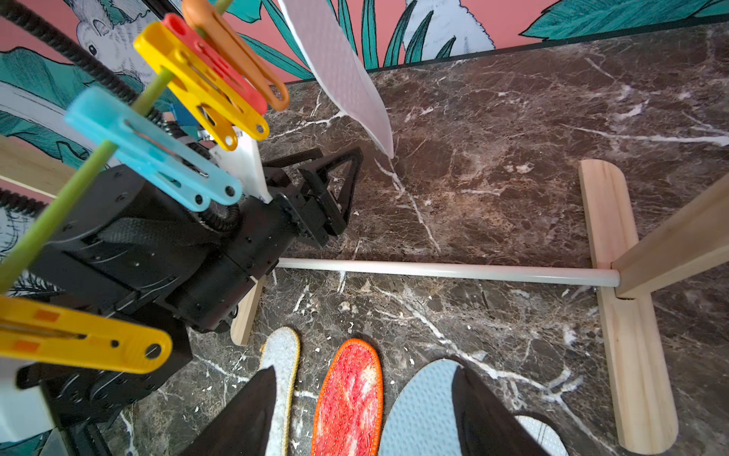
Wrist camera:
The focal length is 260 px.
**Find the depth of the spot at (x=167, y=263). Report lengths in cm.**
14.2 centimeters

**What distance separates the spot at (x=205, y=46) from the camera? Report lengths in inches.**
4.6 inches

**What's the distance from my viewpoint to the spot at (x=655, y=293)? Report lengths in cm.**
20.8 centimeters

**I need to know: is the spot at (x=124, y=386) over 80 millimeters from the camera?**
yep

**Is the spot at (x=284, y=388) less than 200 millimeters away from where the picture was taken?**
nope

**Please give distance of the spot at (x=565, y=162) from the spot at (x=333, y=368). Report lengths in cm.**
32.8 centimeters

